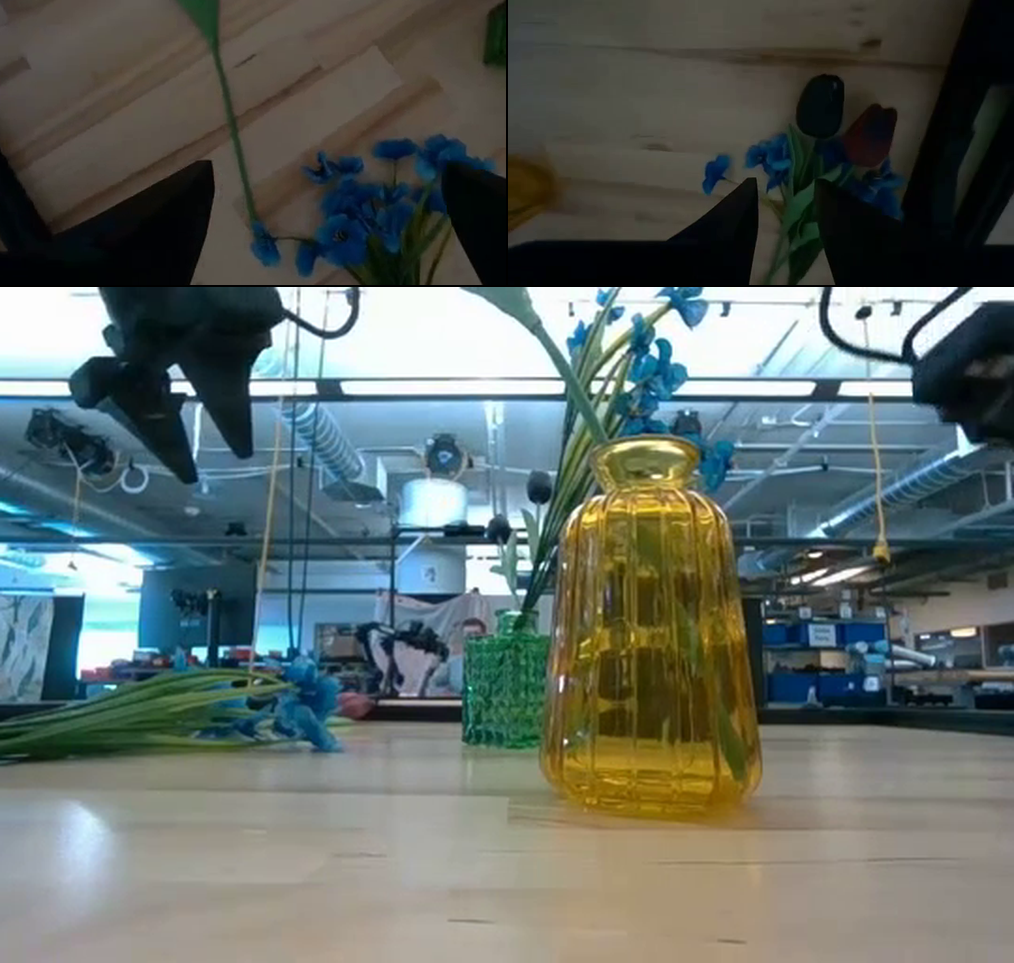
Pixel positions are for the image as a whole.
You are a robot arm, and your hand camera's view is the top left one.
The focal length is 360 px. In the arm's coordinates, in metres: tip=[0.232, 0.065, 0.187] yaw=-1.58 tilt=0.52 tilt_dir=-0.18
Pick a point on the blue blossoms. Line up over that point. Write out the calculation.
Blue blossoms: at (378, 218)
Where the gripper would land: (288, 175)
Gap right in the image: about 0.067 m
Gap up in the image: about -0.032 m
Image right, in the arm's axes = (cos(yaw), sin(yaw)) = (cos(-1.58), sin(-1.58)) = (-0.009, -1.000)
Image up, in the arm's axes = (-sin(yaw), cos(yaw)) = (1.000, -0.009)
Move = gap right * image right + gap up * image up = 0.067 * (-0.009, -1.000) + (-0.032) * (1.000, -0.009) = (-0.033, -0.067) m
Goal = tip + move = (0.232, 0.065) + (-0.033, -0.067) = (0.199, -0.002) m
Length of the move = sqrt((-0.033)^2 + (-0.067)^2) = 0.075 m
Lined up before moving (within 0.02 m)? 0.075 >= 0.02, so no
